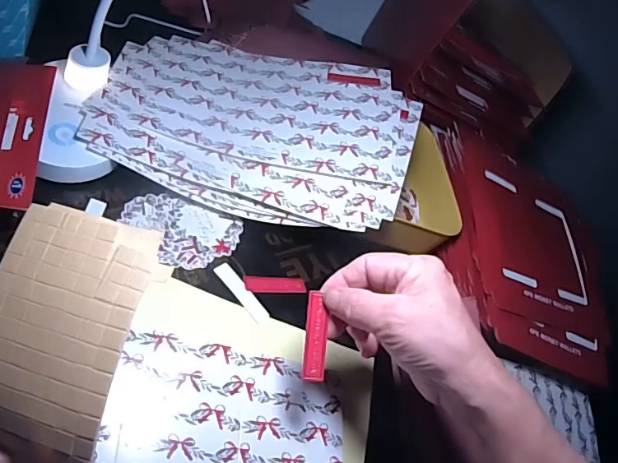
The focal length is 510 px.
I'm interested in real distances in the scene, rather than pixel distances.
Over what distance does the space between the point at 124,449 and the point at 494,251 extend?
40.3 cm

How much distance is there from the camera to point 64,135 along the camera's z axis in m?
0.401

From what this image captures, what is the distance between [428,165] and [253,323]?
325 mm

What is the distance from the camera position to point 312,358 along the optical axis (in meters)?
0.327

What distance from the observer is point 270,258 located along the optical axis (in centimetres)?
46.0

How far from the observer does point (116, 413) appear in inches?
11.99

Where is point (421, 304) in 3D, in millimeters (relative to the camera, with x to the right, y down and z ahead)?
(68, 42, 294)

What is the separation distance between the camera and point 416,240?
50.5 cm

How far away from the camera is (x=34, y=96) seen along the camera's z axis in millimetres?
404

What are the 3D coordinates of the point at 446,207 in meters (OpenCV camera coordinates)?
(0.156, -0.029, 0.559)

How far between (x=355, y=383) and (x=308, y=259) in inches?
4.98

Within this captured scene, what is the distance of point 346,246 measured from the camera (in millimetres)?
510

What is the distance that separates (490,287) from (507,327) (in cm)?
4.4

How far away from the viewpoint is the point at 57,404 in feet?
0.615

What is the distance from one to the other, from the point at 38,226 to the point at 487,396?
0.846 ft

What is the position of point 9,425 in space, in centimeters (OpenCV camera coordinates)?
(-13.0, 8.6, 18.3)

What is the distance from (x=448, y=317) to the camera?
0.948ft

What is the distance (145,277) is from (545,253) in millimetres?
505
